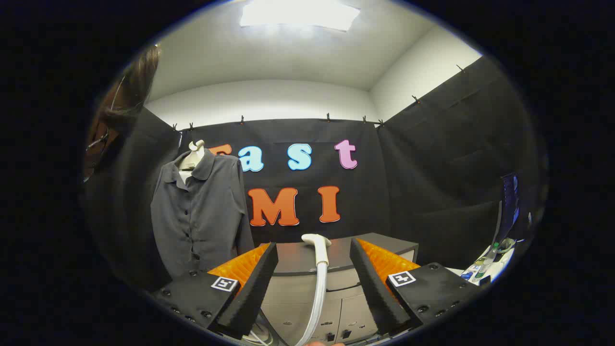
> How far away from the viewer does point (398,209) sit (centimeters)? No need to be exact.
Maybe 132cm.
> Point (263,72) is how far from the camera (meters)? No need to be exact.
It's 1.69m away.
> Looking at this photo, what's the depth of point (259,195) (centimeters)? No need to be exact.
Around 122cm.
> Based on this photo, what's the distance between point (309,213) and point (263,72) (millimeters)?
Roughly 2258mm.
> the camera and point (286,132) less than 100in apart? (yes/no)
Yes
